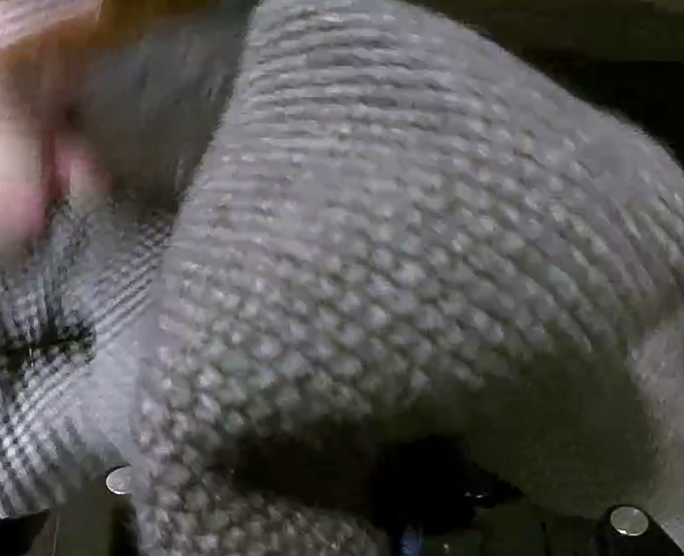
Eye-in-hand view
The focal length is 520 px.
The distance from the camera to the surface at [407, 254] is 2.9 inches.
The actual distance between the surface at [456, 376] and the surface at [373, 242] is close to 0.9 inches.
The surface at [373, 242] is at a depth of 2.9 inches.
The estimated distance from the surface at [407, 254] to the surface at [473, 330] is 0.6 inches.
In this image, the depth of the surface at [427, 380] is roughly 2.9 inches.
Seen from the camera, the surface at [286, 372] lies at a depth of 2.7 inches.
